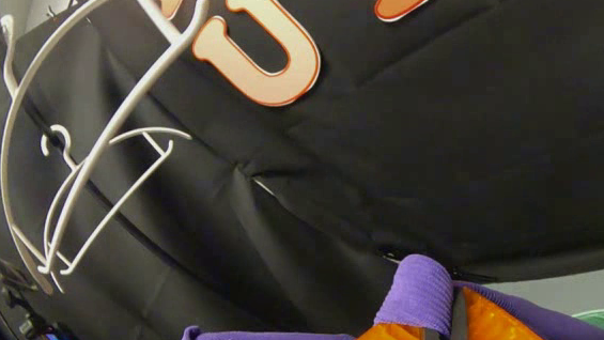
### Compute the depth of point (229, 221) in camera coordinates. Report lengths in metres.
1.079

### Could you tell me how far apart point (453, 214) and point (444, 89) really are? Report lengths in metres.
0.464

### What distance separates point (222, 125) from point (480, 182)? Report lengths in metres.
0.755

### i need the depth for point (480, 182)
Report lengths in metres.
0.777

